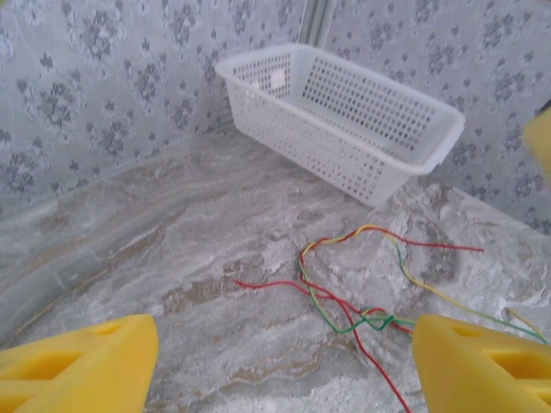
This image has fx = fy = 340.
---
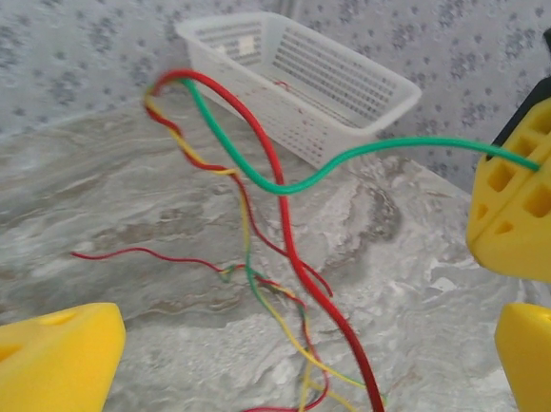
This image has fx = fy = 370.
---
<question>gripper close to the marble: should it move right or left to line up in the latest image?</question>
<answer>left</answer>
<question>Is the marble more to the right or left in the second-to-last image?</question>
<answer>left</answer>
